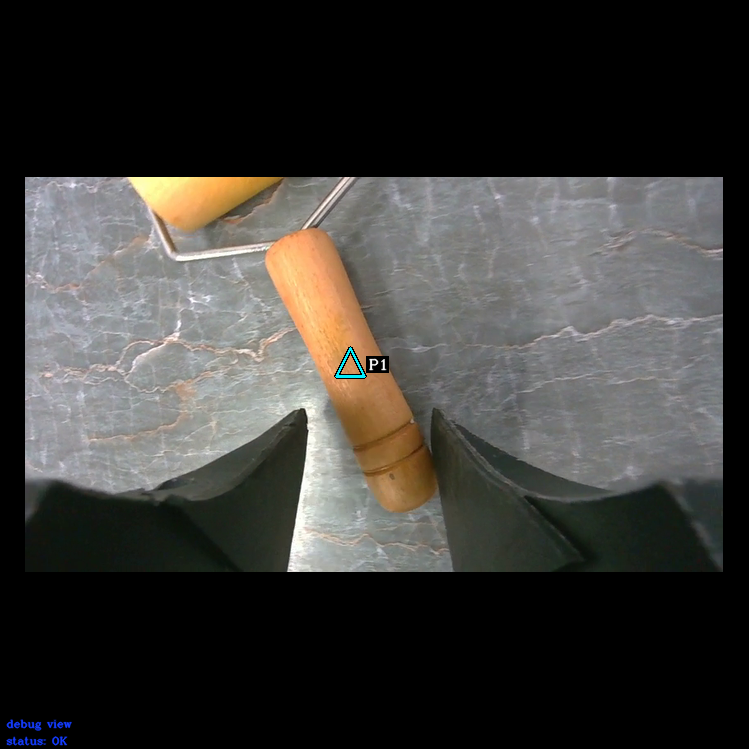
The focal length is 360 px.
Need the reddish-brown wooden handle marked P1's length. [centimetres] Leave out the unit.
11.9
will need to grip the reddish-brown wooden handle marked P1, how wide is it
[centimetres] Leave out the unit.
2.5
